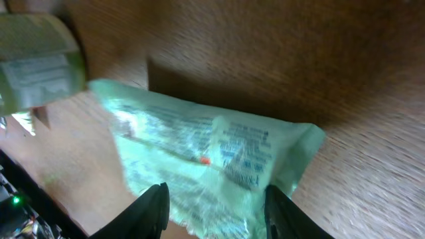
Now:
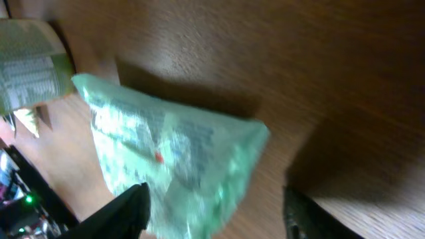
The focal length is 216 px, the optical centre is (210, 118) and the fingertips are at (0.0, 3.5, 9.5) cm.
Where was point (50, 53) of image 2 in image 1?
[64, 50]
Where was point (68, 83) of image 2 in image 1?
[80, 82]
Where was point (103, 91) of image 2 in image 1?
[134, 97]
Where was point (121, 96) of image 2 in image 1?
[156, 102]
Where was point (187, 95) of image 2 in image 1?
[221, 97]
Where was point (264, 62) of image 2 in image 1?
[309, 68]
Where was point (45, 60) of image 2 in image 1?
[59, 57]
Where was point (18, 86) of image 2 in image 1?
[32, 85]
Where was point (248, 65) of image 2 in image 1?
[292, 71]
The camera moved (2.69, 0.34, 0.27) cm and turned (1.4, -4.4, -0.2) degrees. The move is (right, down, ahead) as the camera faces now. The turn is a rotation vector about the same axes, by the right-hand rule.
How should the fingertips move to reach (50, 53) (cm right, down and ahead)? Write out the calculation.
Match in image 1: (64, 50)
Lens distortion: small
With the camera's turn undone = (64, 50) rotated by (-1.4, 4.4, 0.2) degrees = (88, 58)
Shift in x = 88 - 50 = 38 px
Pixels from centre = 88 - 210 = -122 px
Depth = (focal length * move right - pixels from centre * move ahead) / shift = (216 * 2.69 - (-122) * 0.27) / 38 = (581.04 - (-32.94)) / 38 = 613.98 / 38 = 16.2 cm
Right of the camera ~ -12.2 cm
Down from the camera ~ -5.0 cm
From the fingertips = (right, down, depth) - fingertips = (-12.2, -5.0, 16.2) - (0.0, 3.5, 9.5) = (-12.2, -8.5, 6.7) cm
Would the fingertips close on that exact spot? no
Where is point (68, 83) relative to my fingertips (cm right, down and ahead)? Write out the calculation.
Match in image 1: (80, 82)
Lens distortion: small
With the camera's turn undone = (80, 82) rotated by (-1.4, 4.4, 0.2) degrees = (102, 88)
Shift in x = 102 - 68 = 34 px
Pixels from centre = 102 - 210 = -108 px
Depth = (focal length * move right - pixels from centre * move ahead) / shift = (216 * 2.69 - (-108) * 0.27) / 34 = (581.04 - (-29.16)) / 34 = 610.2 / 34 = 17.9 cm
Right of the camera = (x - centre x) * depth / focal length = (68 - 210) * 17.9 / 216 = -11.8 cm
Down from the camera = (y - centre y) * depth / focal length = (83 - 118) * 17.9 / 216 = -2.9 cm
From the fingertips = (right, down, depth) - fingertips = (-11.8, -2.9, 17.9) - (0.0, 3.5, 9.5) = (-11.8, -6.4, 8.4) cm
Would the fingertips close on that exact spot? no
